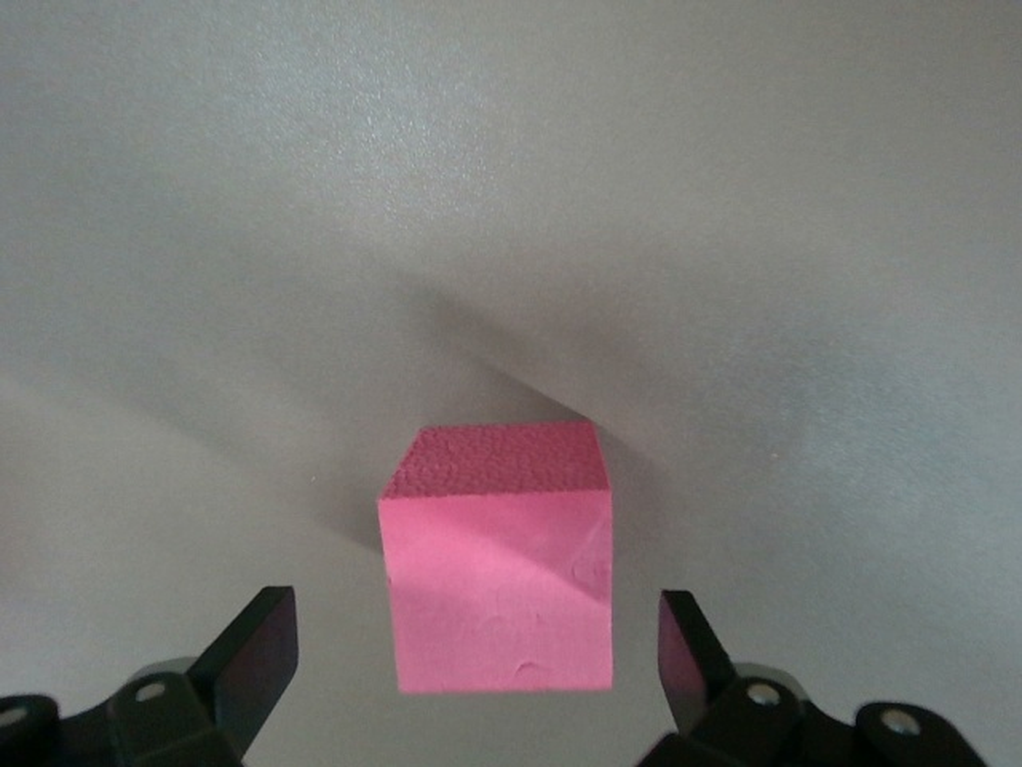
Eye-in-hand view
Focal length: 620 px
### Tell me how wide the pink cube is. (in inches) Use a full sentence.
To fit around the pink cube, the fingers should spread 2.3 in.

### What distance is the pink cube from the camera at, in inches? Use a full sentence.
The distance between the lens and the pink cube is 6.4 in.

